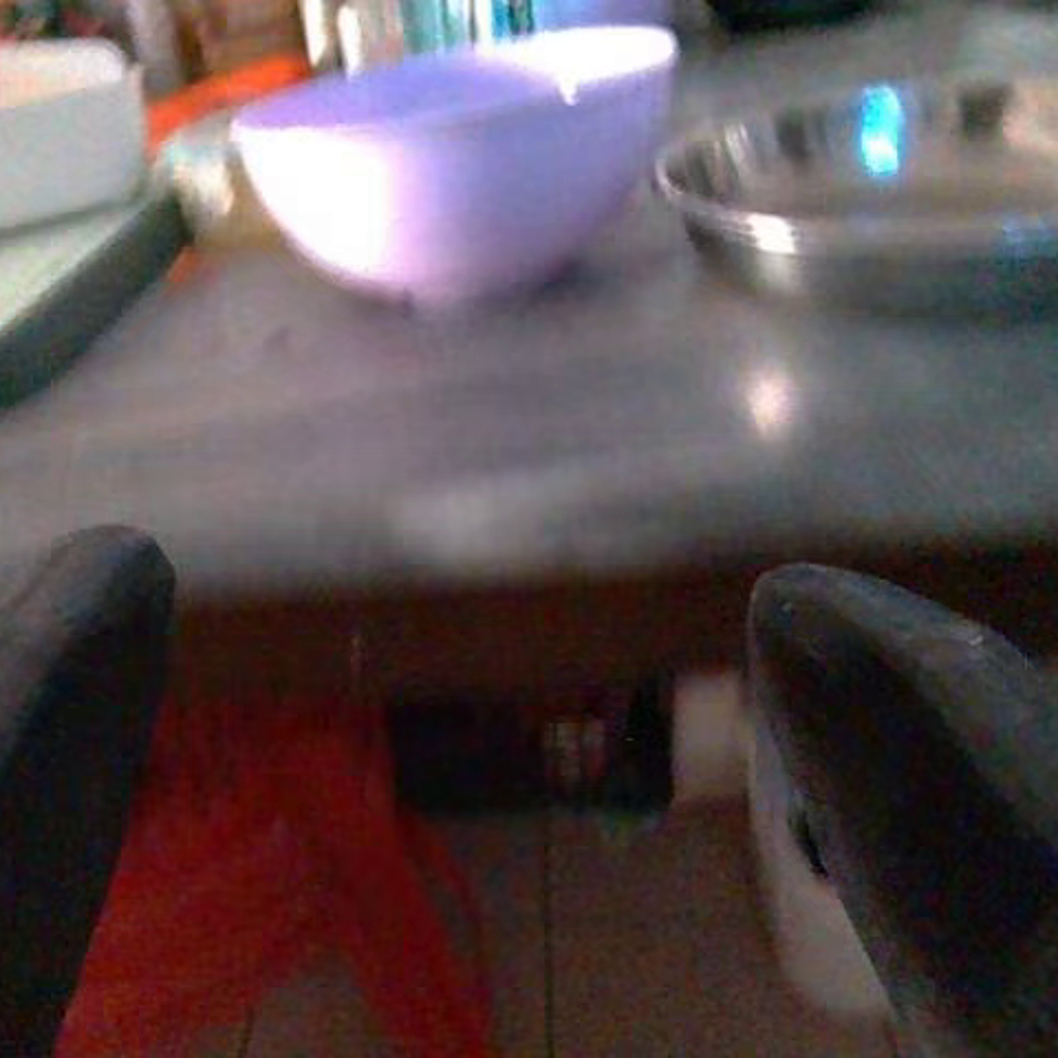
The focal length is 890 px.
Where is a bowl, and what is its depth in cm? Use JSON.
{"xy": [444, 177], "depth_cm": 22.3}
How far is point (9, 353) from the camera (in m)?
0.27
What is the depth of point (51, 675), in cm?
6.9
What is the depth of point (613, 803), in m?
0.95
